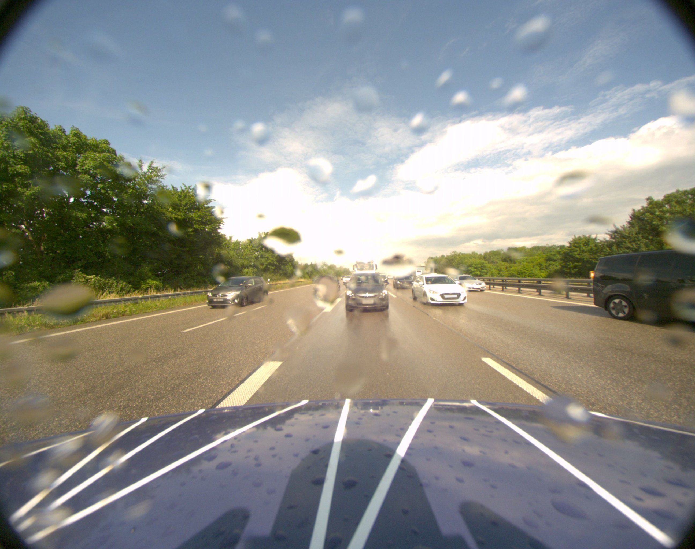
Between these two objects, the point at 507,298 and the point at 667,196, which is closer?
the point at 507,298

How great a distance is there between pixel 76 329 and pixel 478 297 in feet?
62.5

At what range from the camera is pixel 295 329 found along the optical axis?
748 centimetres

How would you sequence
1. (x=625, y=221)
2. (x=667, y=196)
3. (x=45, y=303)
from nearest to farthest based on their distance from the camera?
1. (x=45, y=303)
2. (x=667, y=196)
3. (x=625, y=221)

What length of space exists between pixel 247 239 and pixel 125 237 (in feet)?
66.6

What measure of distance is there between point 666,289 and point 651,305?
520mm

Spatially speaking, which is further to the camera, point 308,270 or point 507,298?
point 308,270

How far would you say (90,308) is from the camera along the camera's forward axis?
9.93 metres

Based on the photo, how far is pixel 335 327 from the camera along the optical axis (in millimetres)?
7787

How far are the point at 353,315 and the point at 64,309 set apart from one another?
10.7m

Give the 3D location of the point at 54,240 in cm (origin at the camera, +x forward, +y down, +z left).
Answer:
(1196, -178, 1445)

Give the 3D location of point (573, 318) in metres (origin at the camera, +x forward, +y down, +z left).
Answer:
(8.09, 1.36, -7.45)

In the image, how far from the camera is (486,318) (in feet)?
27.7

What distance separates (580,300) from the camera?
27.3 feet

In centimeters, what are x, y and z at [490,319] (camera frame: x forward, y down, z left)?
(821, 144, -478)

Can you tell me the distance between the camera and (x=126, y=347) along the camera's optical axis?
600 cm

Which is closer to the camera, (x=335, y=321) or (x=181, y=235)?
(x=335, y=321)

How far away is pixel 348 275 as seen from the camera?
50.5m

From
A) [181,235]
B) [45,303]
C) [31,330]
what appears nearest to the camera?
[31,330]

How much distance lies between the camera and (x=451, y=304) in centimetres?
1194

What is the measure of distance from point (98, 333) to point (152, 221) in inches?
475

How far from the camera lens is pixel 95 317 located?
9.59 m

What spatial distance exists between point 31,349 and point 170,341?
3294mm
